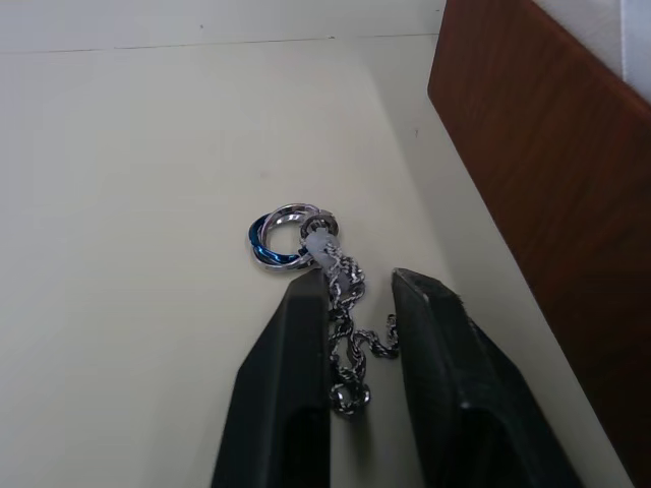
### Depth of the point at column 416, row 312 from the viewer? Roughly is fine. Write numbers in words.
seventy-nine millimetres

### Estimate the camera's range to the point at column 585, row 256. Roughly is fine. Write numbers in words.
eighty-three millimetres

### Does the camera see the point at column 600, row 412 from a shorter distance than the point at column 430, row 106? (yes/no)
yes

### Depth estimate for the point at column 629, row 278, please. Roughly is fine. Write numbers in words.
seventy-three millimetres

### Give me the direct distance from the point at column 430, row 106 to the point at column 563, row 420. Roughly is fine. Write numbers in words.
one hundred fourteen millimetres

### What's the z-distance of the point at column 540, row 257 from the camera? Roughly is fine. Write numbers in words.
ninety-nine millimetres

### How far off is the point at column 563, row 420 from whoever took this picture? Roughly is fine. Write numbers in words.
eighty-three millimetres

